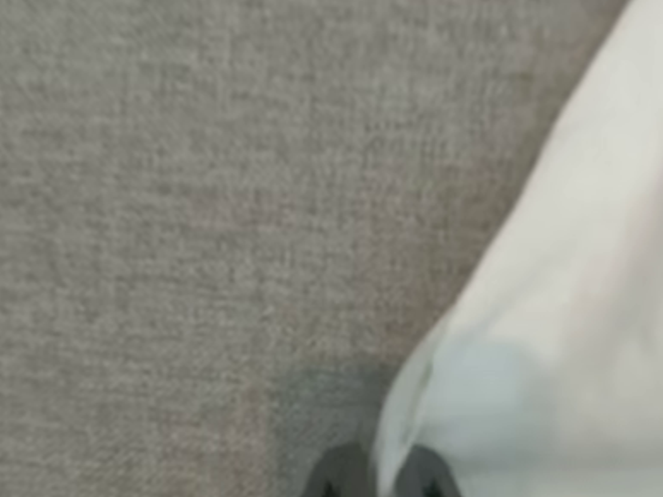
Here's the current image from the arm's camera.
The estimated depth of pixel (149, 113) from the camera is 0.109 metres.
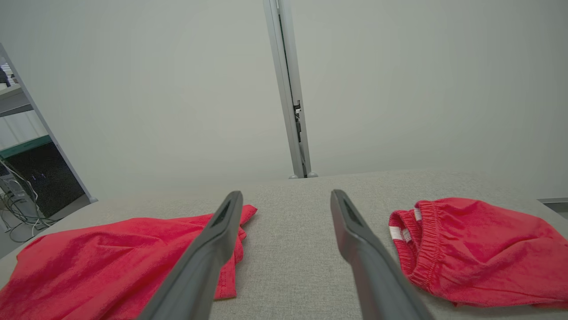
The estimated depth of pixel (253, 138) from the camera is 0.749 metres.
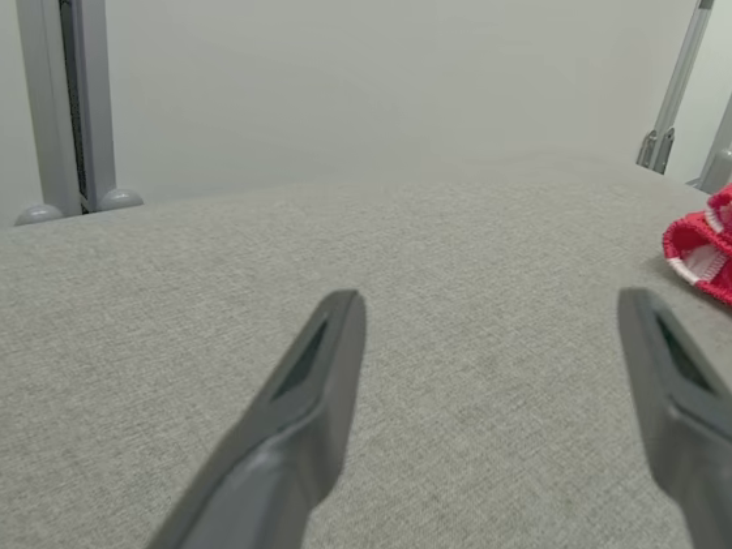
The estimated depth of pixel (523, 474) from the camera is 0.216 metres.
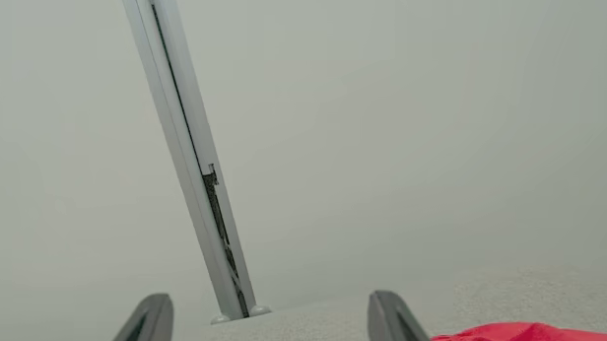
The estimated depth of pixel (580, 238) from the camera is 0.830 metres.
